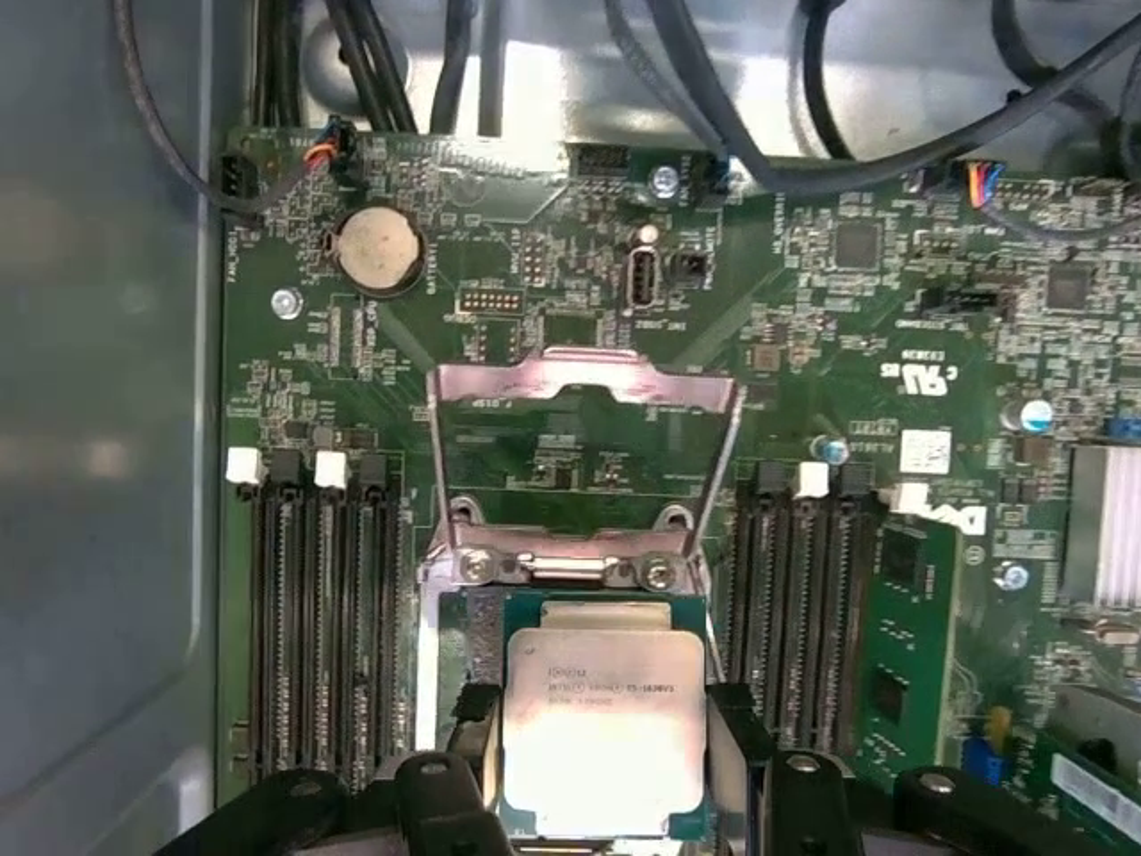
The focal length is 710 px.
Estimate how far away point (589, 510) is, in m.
0.185
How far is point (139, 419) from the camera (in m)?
0.150
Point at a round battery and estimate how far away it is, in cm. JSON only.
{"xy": [380, 246], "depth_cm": 17.3}
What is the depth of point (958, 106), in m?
0.196
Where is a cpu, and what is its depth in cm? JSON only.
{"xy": [598, 705], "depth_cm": 14.9}
